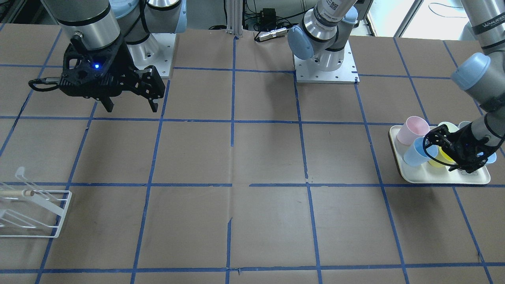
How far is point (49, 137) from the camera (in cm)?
90.6
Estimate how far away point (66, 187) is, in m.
0.825
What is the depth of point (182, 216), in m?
0.800
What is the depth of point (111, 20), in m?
0.401
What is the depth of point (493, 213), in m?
0.841
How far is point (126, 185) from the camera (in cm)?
83.5
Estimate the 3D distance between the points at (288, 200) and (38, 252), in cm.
70.1
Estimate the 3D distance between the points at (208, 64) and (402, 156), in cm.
79.0
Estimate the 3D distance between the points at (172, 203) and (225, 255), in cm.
22.1
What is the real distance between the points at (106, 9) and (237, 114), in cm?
62.4
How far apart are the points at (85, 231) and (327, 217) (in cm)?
69.4
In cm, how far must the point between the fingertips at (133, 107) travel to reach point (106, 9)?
22.0
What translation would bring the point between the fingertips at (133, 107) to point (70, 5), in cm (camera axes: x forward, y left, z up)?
-21.7, -1.5, 10.3
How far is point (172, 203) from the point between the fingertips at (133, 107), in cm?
35.8
